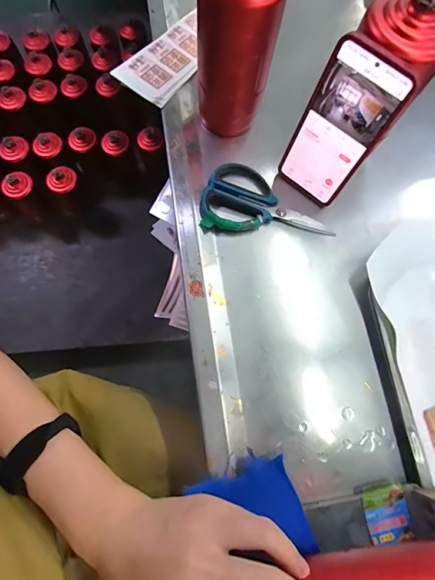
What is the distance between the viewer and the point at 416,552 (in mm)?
247

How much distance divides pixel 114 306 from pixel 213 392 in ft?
2.37

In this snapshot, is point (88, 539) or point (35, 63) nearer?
point (88, 539)

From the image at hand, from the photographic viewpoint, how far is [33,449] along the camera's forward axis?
0.28 metres

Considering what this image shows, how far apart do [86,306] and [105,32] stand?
2.786ft

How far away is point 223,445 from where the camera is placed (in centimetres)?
34.2

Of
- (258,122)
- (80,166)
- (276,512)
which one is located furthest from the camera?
(80,166)

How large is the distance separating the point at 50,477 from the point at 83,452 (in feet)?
0.09

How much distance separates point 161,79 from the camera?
468mm

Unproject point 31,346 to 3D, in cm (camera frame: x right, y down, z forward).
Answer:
(-53.0, 16.2, 96.7)

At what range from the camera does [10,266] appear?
1.00m

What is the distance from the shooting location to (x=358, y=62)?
0.30 meters

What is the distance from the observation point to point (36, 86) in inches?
38.68

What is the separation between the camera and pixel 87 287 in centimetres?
102.3

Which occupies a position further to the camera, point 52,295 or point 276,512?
point 52,295

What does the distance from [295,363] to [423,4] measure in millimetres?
347

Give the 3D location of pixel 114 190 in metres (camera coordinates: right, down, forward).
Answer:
(-0.319, -0.310, 1.054)

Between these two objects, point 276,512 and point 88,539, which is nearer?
point 88,539

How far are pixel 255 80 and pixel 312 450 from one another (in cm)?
40.4

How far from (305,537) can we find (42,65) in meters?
1.30

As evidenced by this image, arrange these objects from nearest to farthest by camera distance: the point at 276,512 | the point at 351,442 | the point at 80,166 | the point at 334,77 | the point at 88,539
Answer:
the point at 88,539 < the point at 276,512 < the point at 334,77 < the point at 351,442 < the point at 80,166

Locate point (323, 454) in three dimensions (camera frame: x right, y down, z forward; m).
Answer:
(0.111, 0.171, 0.353)

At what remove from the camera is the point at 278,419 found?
1.179 ft
